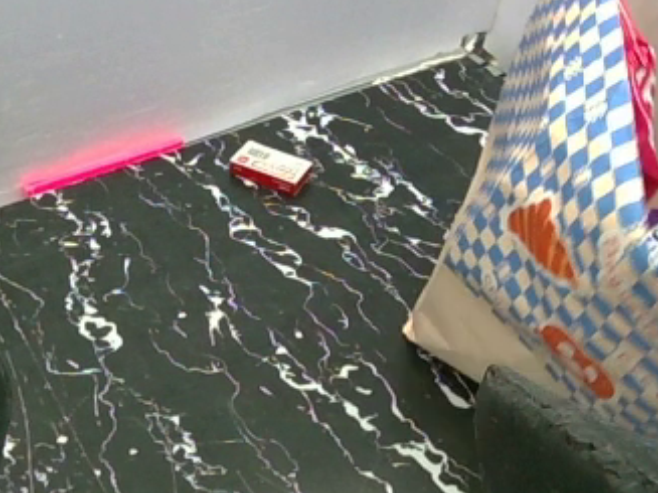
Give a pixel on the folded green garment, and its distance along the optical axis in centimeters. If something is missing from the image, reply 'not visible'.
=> not visible
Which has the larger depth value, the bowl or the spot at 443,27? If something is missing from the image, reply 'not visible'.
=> not visible
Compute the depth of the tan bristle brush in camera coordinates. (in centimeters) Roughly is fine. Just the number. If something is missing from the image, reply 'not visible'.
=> not visible
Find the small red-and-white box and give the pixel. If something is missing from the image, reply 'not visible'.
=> 276,166
